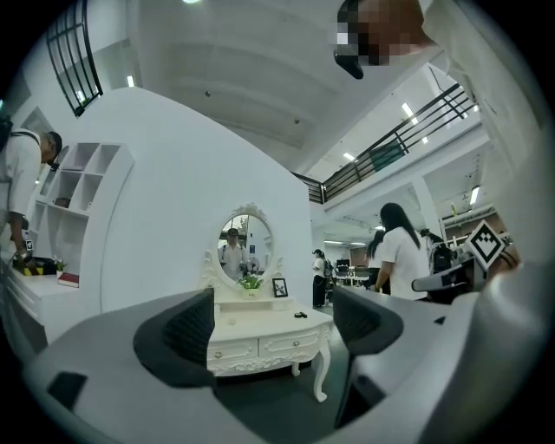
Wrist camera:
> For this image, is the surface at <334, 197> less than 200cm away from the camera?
no
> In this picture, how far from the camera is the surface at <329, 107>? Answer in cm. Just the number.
332.6
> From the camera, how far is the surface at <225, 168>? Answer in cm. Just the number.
120.3
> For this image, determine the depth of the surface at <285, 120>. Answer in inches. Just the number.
159.3
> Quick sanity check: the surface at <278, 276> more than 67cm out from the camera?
yes
